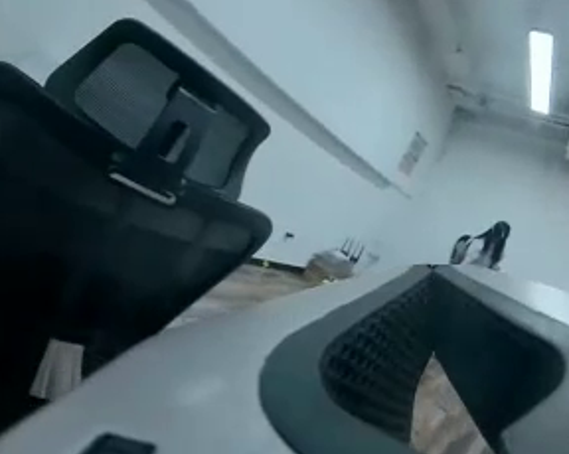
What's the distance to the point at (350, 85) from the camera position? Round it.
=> The point at (350, 85) sits about 244 cm away.
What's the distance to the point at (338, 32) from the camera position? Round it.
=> The point at (338, 32) sits about 207 cm away.
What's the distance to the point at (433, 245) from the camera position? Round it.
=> The point at (433, 245) sits about 360 cm away.
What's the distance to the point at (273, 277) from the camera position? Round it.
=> The point at (273, 277) sits about 312 cm away.
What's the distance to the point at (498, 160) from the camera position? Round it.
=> The point at (498, 160) sits about 312 cm away.
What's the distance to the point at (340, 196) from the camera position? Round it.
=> The point at (340, 196) sits about 326 cm away.
